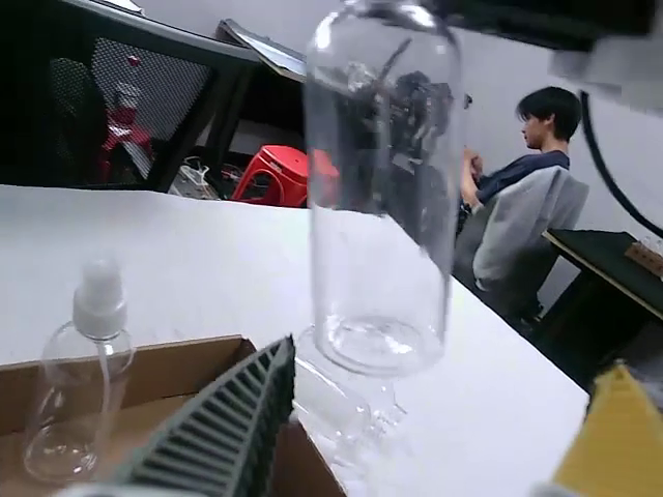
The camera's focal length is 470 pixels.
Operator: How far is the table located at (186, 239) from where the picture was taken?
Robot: 51.3 cm
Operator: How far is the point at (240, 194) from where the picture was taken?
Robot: 203.3 cm
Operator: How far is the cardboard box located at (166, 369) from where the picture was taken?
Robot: 30.9 cm
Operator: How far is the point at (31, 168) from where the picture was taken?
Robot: 54.4 cm
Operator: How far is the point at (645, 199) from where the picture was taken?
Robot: 200.4 cm
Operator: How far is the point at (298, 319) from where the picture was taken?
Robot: 48.0 cm
